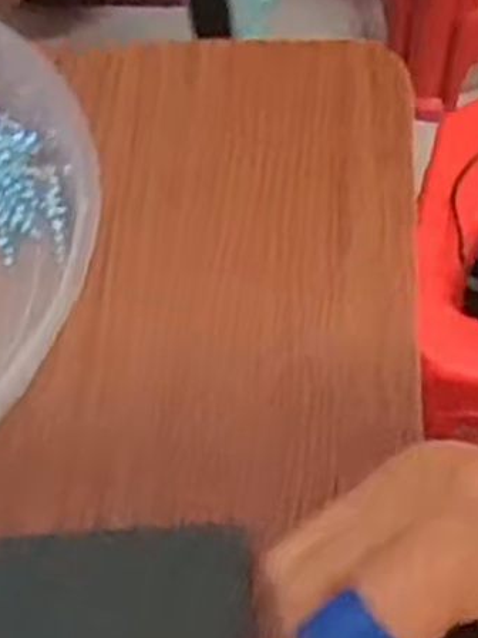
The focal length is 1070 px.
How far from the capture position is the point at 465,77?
109.2 cm

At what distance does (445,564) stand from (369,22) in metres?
1.040

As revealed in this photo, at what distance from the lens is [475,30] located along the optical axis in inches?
40.69

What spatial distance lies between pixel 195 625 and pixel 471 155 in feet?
1.620

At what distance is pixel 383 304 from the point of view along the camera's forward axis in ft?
1.252

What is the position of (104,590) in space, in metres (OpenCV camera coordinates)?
(-0.040, 0.081, 0.325)

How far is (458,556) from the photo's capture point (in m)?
0.235

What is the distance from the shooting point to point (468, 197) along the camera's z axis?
718 millimetres

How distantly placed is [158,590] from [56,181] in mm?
166

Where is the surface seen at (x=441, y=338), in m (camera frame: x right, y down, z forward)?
(0.127, 0.012, 0.666)

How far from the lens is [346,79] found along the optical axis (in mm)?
435

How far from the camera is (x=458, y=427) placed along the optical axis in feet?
2.291

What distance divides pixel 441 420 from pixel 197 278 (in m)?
0.342

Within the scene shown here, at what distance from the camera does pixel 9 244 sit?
39.9 centimetres

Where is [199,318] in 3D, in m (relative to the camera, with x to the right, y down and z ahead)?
(-0.014, 0.000, 0.387)

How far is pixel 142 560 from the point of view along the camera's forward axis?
326 millimetres
